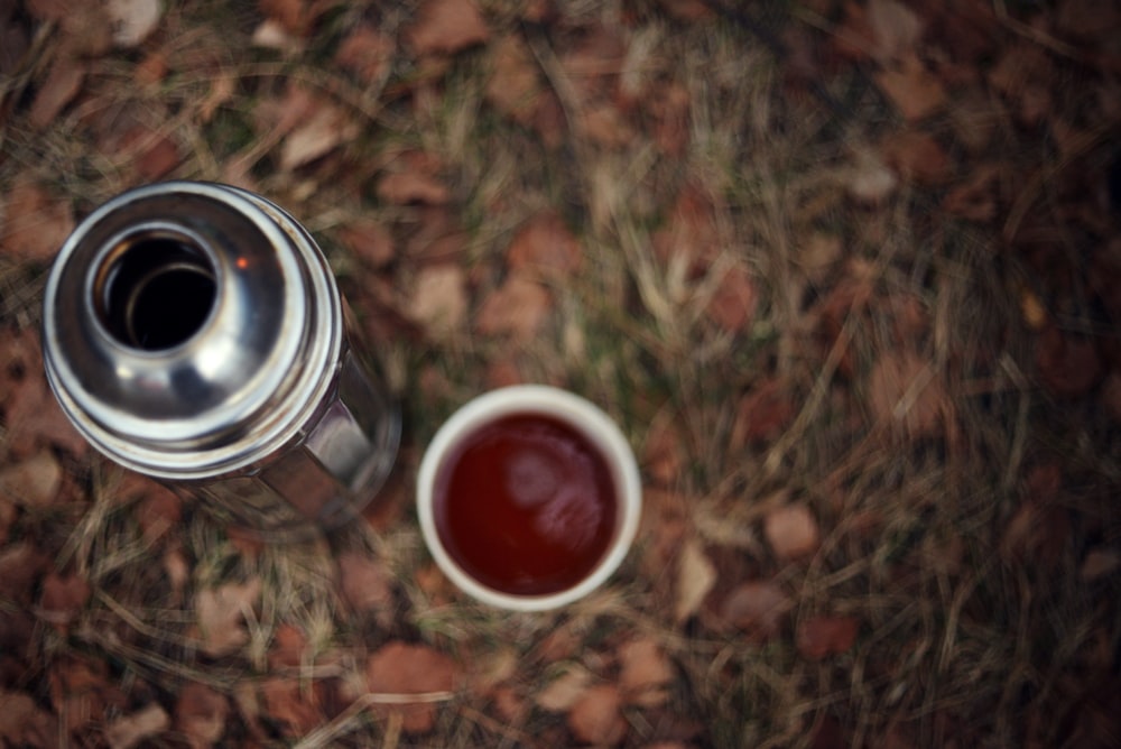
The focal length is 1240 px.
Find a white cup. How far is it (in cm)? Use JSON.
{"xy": [566, 416], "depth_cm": 44.1}
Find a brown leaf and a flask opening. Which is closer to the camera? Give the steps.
Brown leaf: pixel (410, 681), depth ~ 45.0 cm
Flask opening: pixel (155, 290), depth ~ 35.9 cm
Depths: 35.9 < 45.0
Closer: flask opening
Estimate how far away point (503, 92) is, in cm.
47.7
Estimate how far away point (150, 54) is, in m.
0.462
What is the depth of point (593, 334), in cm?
47.4
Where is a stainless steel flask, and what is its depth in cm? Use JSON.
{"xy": [218, 357], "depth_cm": 34.0}
